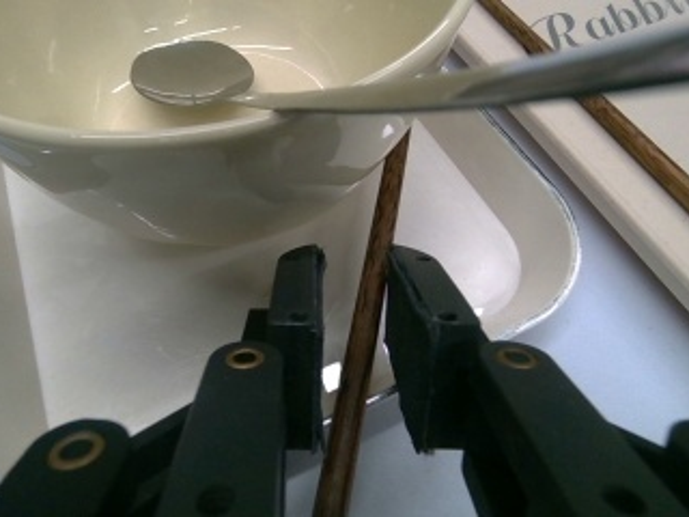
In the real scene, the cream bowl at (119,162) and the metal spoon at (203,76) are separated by 85 mm, point to point.
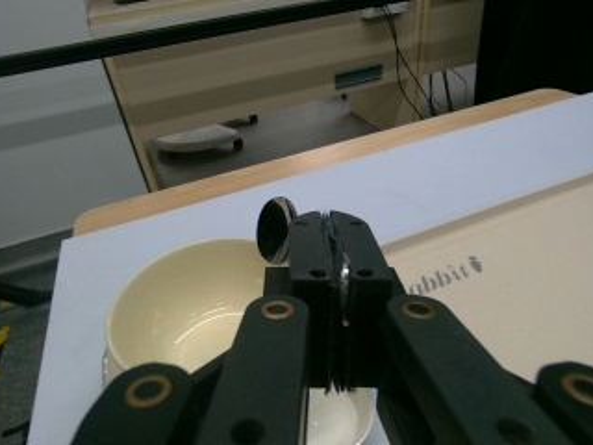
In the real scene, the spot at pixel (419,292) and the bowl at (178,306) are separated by 184 mm, point to point.
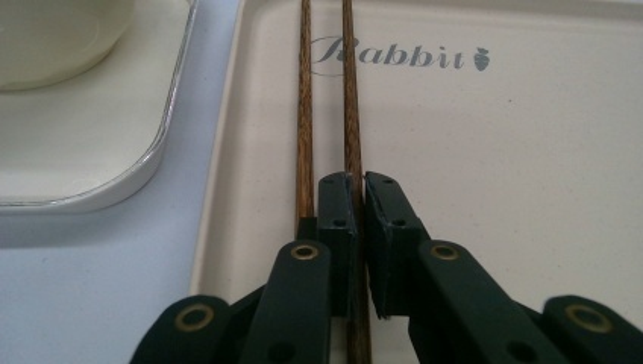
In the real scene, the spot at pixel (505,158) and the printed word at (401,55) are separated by 73 mm, point to point.
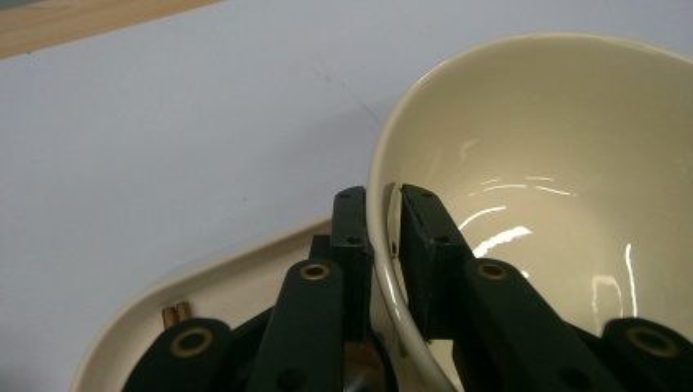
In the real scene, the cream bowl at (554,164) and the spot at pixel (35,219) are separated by 214 mm, point to point.
